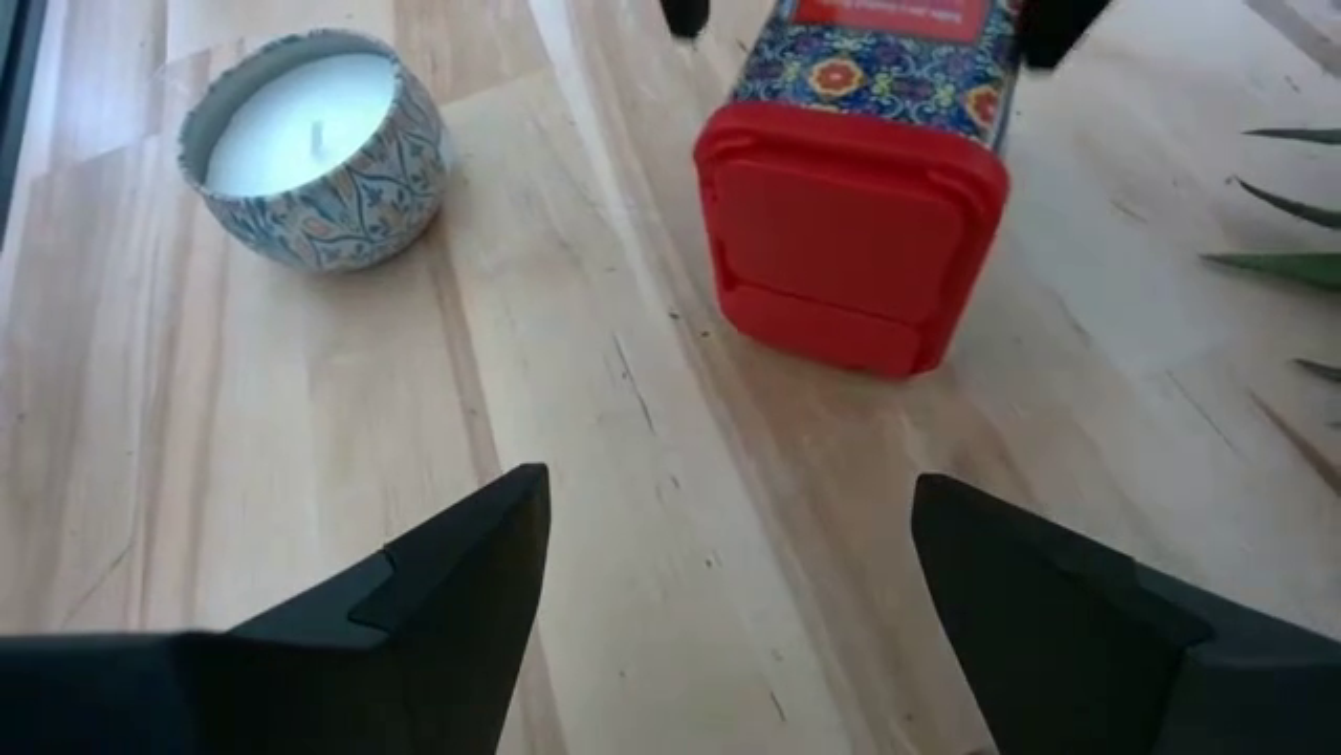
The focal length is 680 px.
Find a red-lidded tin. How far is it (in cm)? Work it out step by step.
Location: (853, 181)
Edges: (700, 188), (1006, 188)
Span in pixels = 1006 - 700 = 306 px
Real span ≈ 4.9 cm
Distance = focal length × real span / span in pixels = 680 × 4.9 / 306 = 10.9 cm
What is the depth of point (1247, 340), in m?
0.14
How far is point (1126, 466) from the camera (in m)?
0.13
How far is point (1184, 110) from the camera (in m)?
0.17
